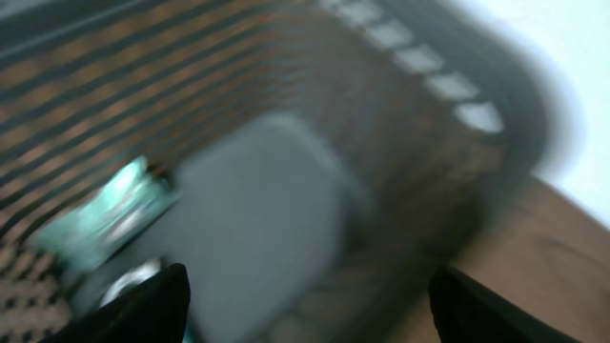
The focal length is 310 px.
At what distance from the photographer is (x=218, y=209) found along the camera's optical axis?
1.284 ft

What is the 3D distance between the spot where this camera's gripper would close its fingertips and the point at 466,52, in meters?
0.20

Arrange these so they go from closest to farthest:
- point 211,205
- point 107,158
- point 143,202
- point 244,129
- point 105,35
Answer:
1. point 105,35
2. point 107,158
3. point 143,202
4. point 211,205
5. point 244,129

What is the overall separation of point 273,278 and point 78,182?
230 mm

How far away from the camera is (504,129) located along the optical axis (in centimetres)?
21.5

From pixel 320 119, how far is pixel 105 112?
24.6 centimetres

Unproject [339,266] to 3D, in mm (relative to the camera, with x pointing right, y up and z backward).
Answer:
(39, -114, -375)

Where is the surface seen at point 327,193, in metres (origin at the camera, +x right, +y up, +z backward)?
(0.026, -0.029, -0.412)

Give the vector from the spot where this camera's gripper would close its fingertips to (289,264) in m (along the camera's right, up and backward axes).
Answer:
(-0.021, -0.077, -0.275)

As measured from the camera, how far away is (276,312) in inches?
13.62

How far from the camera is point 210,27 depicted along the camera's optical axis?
29.2cm

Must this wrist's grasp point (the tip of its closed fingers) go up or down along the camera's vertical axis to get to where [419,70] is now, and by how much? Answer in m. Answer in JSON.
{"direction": "up", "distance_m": 0.118}

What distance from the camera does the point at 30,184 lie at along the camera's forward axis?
10.98 inches

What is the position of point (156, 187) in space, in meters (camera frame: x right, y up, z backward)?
(-0.172, -0.017, -0.351)

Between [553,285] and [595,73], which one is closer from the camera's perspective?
[595,73]

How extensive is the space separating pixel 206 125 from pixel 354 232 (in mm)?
229

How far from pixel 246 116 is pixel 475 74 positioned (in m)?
0.28

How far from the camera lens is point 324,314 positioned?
350 mm

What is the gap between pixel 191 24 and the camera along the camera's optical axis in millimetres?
278

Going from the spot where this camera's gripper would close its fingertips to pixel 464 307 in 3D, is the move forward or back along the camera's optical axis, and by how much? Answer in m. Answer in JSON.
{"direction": "back", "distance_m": 0.025}

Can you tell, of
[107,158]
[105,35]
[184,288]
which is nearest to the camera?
[184,288]

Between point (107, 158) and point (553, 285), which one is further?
point (553, 285)

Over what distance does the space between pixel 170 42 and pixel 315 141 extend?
225 mm

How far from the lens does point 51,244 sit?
317 millimetres

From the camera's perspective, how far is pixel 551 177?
48.9 centimetres

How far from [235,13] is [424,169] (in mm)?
241

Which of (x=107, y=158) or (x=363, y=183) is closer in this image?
(x=107, y=158)
